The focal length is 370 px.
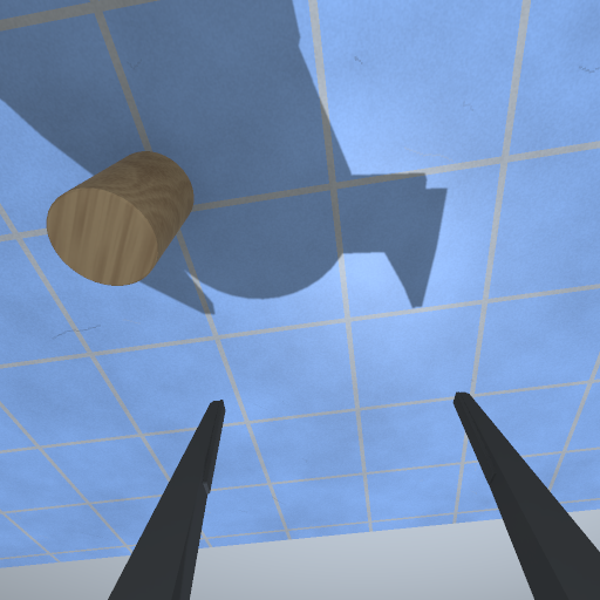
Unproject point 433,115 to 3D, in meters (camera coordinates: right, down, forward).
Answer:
(0.036, -0.050, 0.100)

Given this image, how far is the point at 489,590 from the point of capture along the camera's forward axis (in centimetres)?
183.7

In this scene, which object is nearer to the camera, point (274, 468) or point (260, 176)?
point (260, 176)

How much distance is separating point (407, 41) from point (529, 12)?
0.029 metres

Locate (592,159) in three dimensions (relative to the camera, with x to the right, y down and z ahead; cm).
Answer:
(8.5, -4.1, 10.7)

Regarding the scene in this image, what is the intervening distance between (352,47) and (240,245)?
2.46 inches

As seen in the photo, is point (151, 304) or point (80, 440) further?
point (80, 440)

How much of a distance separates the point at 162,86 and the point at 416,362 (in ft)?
0.419

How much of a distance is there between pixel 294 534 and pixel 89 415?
143 millimetres

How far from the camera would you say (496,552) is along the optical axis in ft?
5.291

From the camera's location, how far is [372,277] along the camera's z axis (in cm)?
12.8

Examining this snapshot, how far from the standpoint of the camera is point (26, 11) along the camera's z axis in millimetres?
87

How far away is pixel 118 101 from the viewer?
98 mm

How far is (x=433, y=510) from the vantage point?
0.213 m

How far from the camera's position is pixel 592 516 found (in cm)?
145.2

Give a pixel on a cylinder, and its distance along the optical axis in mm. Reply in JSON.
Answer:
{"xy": [121, 218], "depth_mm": 78}

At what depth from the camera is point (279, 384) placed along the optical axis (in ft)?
0.511
